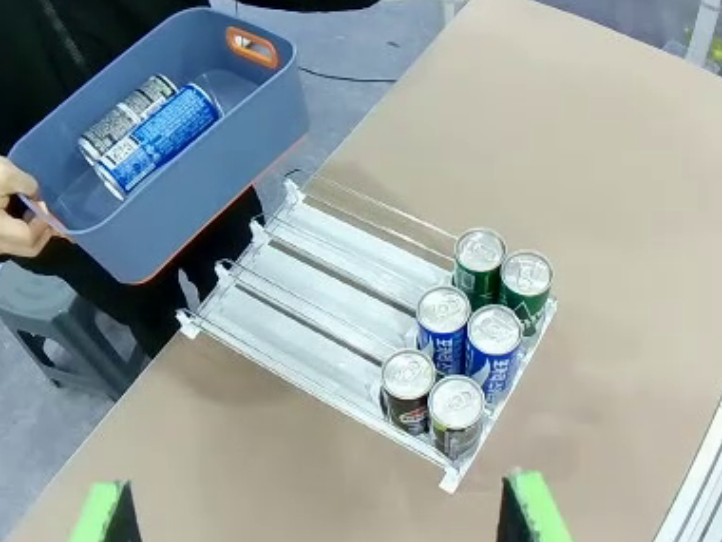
(1) From the camera's point of view, is the spot at pixel <198, 335> or the spot at pixel <52, 56> farther away?
Solution: spot at pixel <198, 335>
(2) From the camera's point of view, is the spot at pixel <700, 335> or the spot at pixel <350, 143> farther away?
Solution: spot at pixel <350, 143>
(3) From the camera's point of view, is the spot at pixel <147, 71> or the spot at pixel <466, 200> farther away?
Solution: spot at pixel <466, 200>
(4) what depth is the spot at pixel <171, 122> at
In cm, please. A rough figure will do.
Solution: 64
(5) Estimate how far the spot at pixel <700, 335> lies from the spot at pixel <147, 71> in the physical scene. In cm, please. A rough figure will do.
Solution: 70
(6) How far is the spot at pixel <198, 335> away from the spot at pixel <171, 122> (cm)? A rough figure will do.
Solution: 28
